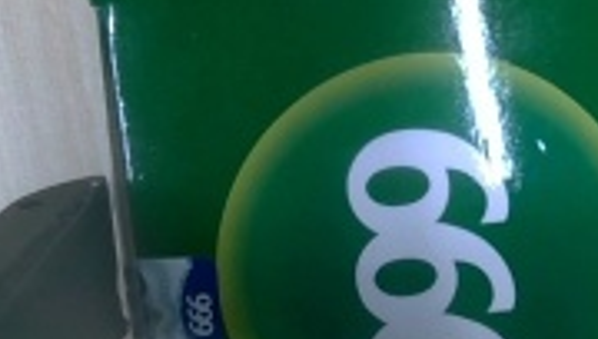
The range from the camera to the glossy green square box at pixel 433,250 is 0.08 m.
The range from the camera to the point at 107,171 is 0.17 m.
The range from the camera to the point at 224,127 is 0.08 m.
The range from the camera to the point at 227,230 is 0.08 m.
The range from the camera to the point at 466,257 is 0.08 m.
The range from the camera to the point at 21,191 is 0.17 m.
